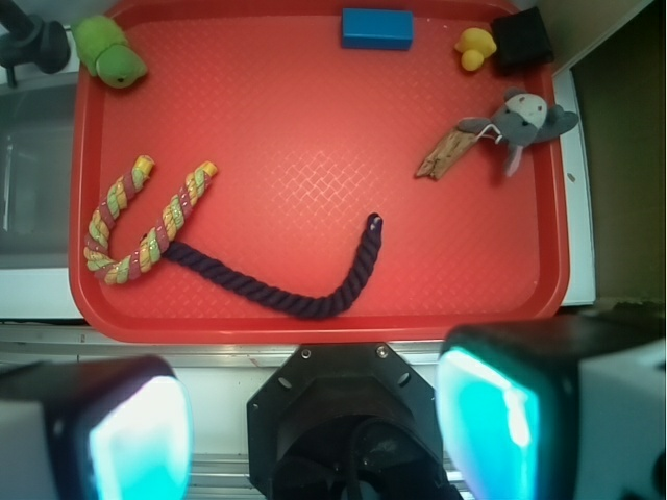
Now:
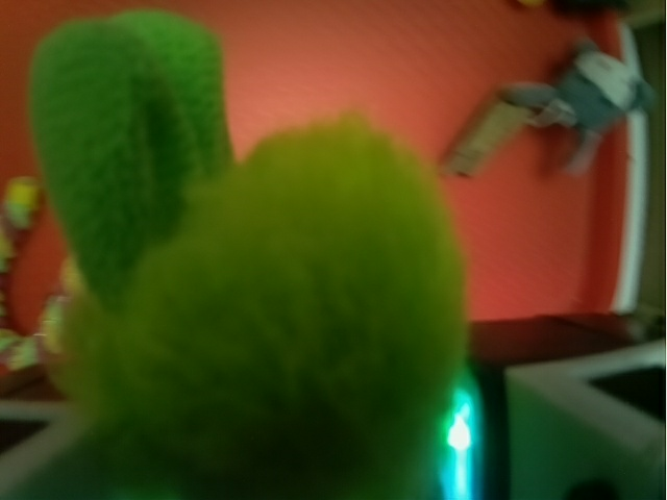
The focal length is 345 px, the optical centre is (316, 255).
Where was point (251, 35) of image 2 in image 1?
[293, 80]
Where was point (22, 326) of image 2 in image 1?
[114, 250]
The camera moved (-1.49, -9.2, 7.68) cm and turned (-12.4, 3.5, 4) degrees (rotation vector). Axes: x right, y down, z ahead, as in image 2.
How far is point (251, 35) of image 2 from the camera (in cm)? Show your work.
Same point in image 1: (293, 80)
Lens distortion: too large to triangulate
Depth by eye: about 17.0 cm
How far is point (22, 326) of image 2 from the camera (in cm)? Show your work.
Same point in image 1: (114, 250)
Lens distortion: too large to triangulate
Depth by eye: about 18.6 cm
